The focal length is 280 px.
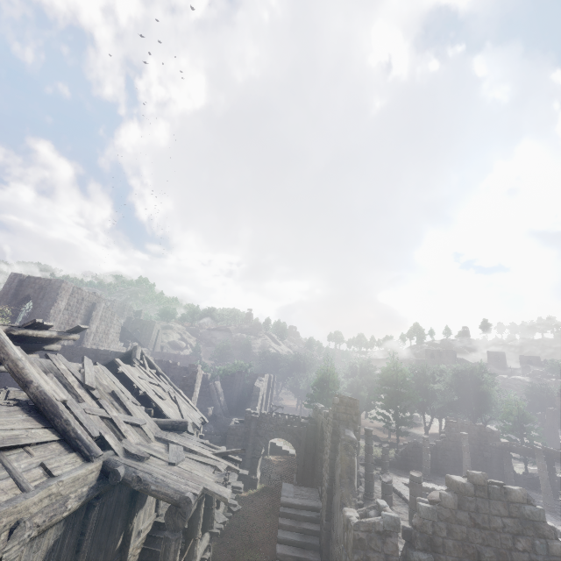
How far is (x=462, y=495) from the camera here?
8938mm

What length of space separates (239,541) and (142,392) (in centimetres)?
930

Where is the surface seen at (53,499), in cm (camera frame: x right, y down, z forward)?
(-456, 438, 562)

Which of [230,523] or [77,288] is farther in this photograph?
[77,288]

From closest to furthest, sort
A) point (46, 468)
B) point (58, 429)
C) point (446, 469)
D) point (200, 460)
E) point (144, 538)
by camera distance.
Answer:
point (46, 468), point (58, 429), point (200, 460), point (144, 538), point (446, 469)

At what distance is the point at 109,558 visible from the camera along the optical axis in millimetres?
7773

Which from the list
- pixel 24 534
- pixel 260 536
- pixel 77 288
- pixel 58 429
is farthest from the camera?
pixel 77 288

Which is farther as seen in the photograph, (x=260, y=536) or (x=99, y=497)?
(x=260, y=536)

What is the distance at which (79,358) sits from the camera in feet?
80.8

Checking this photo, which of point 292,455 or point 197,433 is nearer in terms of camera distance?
point 197,433

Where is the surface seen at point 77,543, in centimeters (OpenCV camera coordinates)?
(-468, 608, 647)

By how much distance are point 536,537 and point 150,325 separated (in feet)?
204

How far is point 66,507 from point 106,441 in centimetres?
196

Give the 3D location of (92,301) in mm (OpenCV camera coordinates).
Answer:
(-21251, 2427, 31703)

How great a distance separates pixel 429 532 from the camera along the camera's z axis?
8.67m

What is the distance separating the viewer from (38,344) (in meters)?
11.3

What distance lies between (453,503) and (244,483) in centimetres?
1607

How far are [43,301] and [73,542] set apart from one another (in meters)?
27.4

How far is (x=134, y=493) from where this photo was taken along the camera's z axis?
8.84 metres

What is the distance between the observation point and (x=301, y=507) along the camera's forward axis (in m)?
15.8

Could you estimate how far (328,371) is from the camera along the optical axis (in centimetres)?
3469

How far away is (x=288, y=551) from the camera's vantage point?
13008 millimetres

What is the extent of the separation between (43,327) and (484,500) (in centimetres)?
1641
